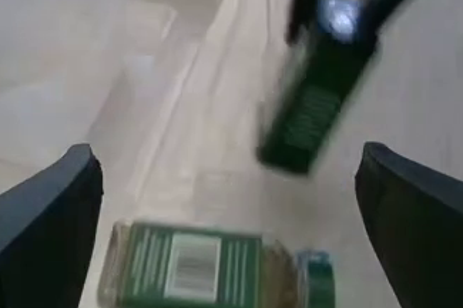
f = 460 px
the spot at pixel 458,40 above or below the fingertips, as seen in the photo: above
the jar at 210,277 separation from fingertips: 4.7 in
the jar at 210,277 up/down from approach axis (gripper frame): 3.8 in down
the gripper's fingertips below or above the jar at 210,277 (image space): above
